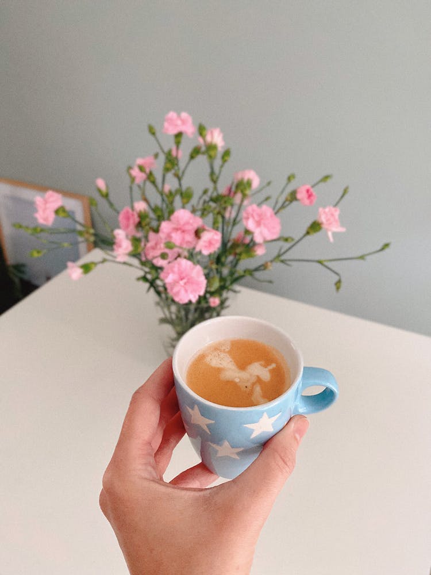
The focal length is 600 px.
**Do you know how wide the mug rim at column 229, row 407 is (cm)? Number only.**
8.7

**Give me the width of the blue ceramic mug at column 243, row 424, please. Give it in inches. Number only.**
3.6

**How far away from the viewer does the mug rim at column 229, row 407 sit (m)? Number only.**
0.378

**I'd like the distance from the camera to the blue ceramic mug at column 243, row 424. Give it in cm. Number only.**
38.2

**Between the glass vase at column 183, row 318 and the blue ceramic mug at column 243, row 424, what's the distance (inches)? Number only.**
7.3

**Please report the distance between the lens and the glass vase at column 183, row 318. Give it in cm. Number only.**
55.2

